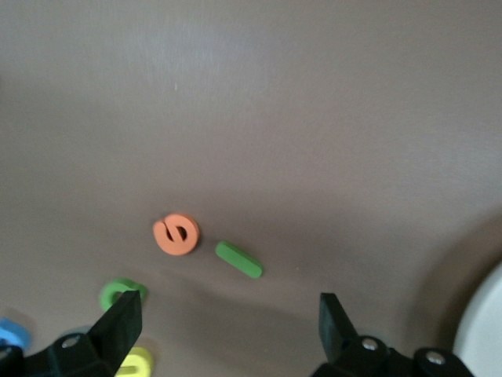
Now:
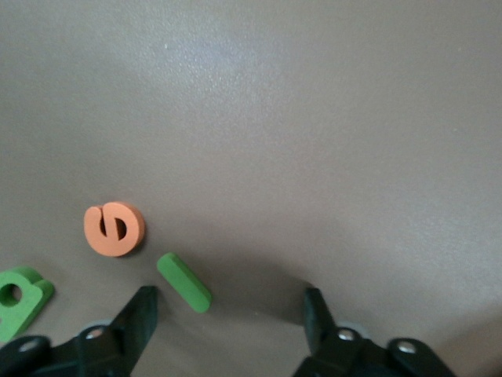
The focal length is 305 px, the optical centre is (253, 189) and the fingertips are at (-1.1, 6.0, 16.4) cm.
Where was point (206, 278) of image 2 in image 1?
[254, 252]
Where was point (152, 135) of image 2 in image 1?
[184, 157]
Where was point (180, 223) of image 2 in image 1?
[224, 217]
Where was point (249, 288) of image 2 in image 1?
[288, 251]
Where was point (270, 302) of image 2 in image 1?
[306, 258]
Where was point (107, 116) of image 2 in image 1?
[146, 152]
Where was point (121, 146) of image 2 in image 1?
[164, 172]
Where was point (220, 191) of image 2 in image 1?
[247, 185]
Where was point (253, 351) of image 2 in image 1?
[302, 297]
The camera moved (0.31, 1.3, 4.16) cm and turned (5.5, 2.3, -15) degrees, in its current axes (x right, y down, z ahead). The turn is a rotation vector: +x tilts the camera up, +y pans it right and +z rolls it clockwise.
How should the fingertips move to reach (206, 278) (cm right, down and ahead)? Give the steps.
Same point in image 1: (254, 252)
Lens distortion: small
Corrected for the turn = (254, 252) rotated by (-5.5, -2.3, 15) degrees = (221, 279)
Disparity in x = 221 - 206 = 15 px
Pixels from centre = 221 - 253 = -32 px
Depth = (focal length * move right - pixels from centre * move ahead) / disparity = (305 * 0.31 - (-32) * 4.16) / 15 = (94.55 - (-133.12)) / 15 = 227.67 / 15 = 15.2 cm
Right of the camera = (x - centre x) * depth / focal length = (206 - 253) * 15.2 / 305 = -2.3 cm
Down from the camera = (y - centre y) * depth / focal length = (278 - 189) * 15.2 / 305 = 4.4 cm
From the fingertips = (right, down, depth) - fingertips = (-2.3, 4.4, 15.2) - (-1.1, 6.0, 16.4) = (-1.2, -1.6, -1.2) cm
Would the fingertips close on that exact spot? maybe
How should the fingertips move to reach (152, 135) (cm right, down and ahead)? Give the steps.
Same point in image 1: (184, 157)
Lens distortion: small
Corrected for the turn = (184, 157) rotated by (-5.5, -2.3, 15) degrees = (179, 168)
Disparity in y = 168 - 135 = 33 px
Pixels from centre = 168 - 189 = -21 px
Depth = (focal length * move down - pixels from centre * move ahead) / disparity = (305 * 1.3 - (-21) * 4.16) / 33 = (396.5 - (-87.36)) / 33 = 483.86 / 33 = 14.7 cm
Right of the camera = (x - centre x) * depth / focal length = (152 - 253) * 14.7 / 305 = -4.9 cm
Down from the camera = (y - centre y) * depth / focal length = (135 - 189) * 14.7 / 305 = -2.6 cm
From the fingertips = (right, down, depth) - fingertips = (-4.9, -2.6, 14.7) - (-1.1, 6.0, 16.4) = (-3.8, -8.6, -1.7) cm
Would the fingertips close on that exact spot? no
